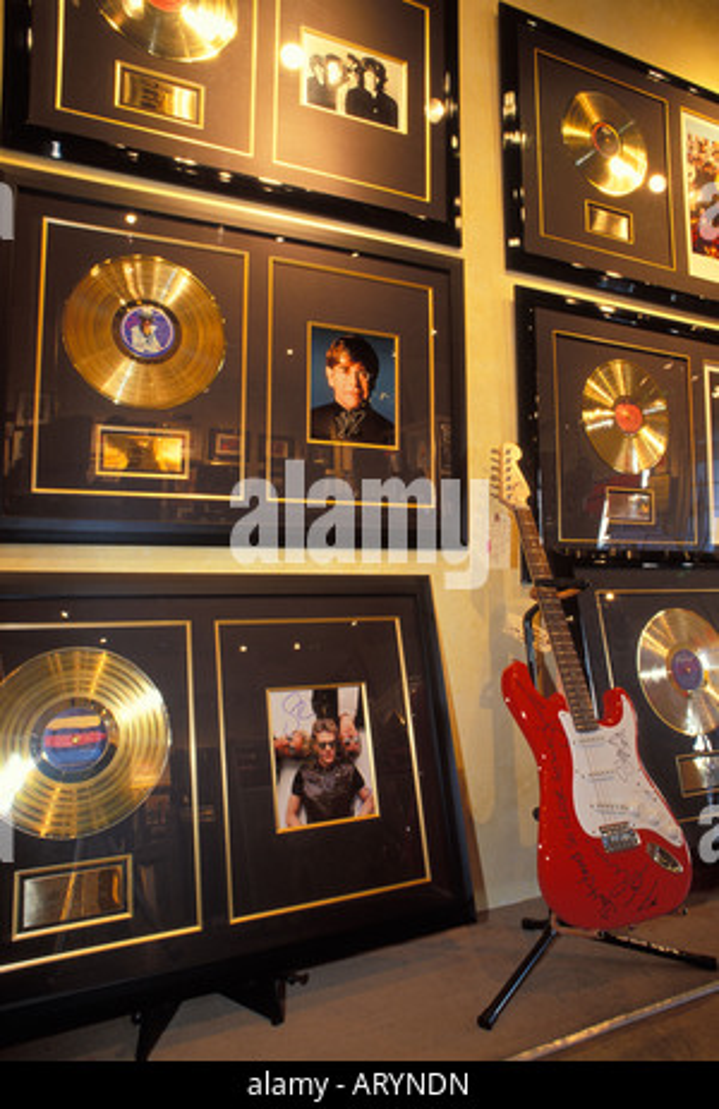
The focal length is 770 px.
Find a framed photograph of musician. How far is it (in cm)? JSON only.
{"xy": [327, 753], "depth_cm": 142.5}
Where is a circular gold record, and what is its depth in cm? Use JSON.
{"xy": [144, 331], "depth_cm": 141.8}
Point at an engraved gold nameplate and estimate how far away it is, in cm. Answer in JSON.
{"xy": [70, 897], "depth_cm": 117.8}
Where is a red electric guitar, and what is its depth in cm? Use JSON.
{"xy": [585, 772], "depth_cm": 139.2}
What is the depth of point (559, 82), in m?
1.92
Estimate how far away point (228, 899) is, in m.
1.26
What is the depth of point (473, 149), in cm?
182.6
